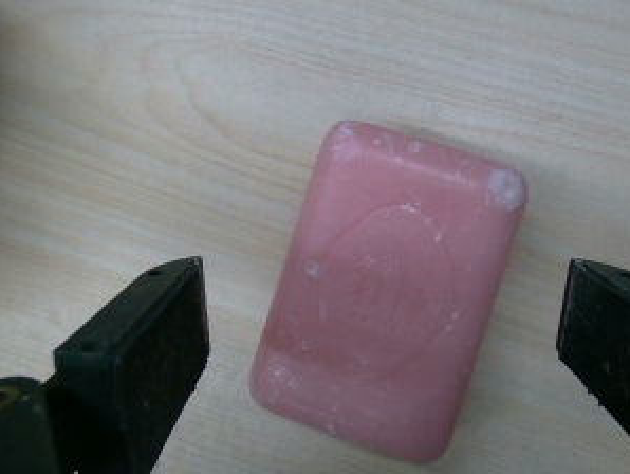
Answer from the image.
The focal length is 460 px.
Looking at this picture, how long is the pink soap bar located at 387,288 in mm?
75 millimetres
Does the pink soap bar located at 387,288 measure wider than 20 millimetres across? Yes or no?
Yes
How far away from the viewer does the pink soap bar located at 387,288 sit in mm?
110 millimetres
